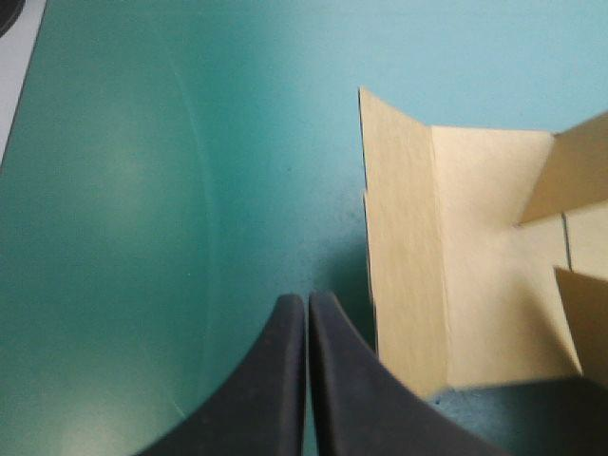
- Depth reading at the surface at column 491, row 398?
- About 36.2cm
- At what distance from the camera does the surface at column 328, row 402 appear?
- About 7.3cm
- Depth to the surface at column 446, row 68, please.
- About 47.0cm
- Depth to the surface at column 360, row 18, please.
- About 49.2cm
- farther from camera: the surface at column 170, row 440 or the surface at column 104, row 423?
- The surface at column 104, row 423
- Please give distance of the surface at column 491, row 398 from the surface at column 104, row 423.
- About 29.1cm
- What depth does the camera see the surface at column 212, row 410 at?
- About 7.0cm
